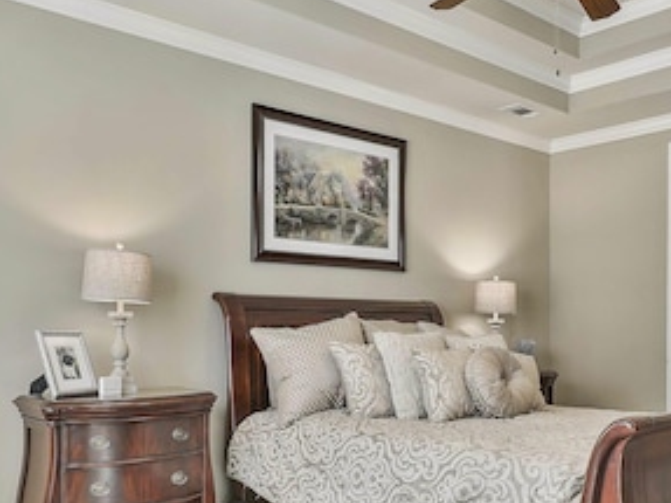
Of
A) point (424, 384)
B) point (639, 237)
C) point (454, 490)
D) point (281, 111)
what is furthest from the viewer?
point (639, 237)

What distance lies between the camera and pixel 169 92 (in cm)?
398

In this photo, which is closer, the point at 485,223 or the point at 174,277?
the point at 174,277

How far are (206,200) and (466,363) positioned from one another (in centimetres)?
166

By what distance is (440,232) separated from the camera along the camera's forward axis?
16.8ft

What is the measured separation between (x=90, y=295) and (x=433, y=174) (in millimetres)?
2610

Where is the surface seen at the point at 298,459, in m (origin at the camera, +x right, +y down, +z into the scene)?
(-0.17, 0.97, 3.32)

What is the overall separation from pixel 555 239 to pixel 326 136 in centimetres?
231

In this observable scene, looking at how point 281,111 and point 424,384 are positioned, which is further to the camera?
point 281,111

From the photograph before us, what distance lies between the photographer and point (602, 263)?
551 cm

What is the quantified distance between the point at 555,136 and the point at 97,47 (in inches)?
138

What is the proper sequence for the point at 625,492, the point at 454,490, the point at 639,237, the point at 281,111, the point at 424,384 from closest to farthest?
the point at 625,492
the point at 454,490
the point at 424,384
the point at 281,111
the point at 639,237

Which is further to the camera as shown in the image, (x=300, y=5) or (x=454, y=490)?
(x=300, y=5)

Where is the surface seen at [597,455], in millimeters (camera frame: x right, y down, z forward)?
(793, 614, 2081)

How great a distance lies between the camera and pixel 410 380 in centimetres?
346

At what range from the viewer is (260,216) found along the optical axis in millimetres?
4244

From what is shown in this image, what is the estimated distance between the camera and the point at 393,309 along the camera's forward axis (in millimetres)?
4656

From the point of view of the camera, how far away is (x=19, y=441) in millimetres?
3364

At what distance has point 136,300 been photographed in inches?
134

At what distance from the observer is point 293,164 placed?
441 cm

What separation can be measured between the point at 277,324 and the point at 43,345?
1.30 m

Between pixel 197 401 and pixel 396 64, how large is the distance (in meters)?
2.27

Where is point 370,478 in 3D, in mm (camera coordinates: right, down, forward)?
(146, 924, 2877)
